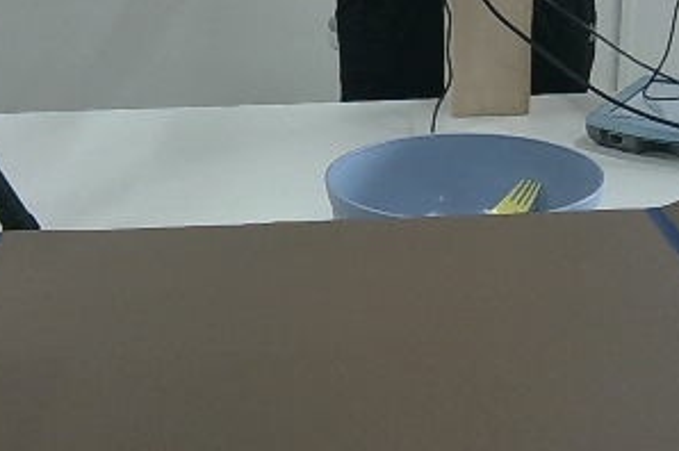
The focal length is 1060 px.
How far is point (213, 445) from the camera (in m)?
0.416
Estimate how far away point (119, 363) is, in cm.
48.2
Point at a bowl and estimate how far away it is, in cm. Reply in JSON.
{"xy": [452, 171], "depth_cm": 82.5}
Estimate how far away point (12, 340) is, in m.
0.506
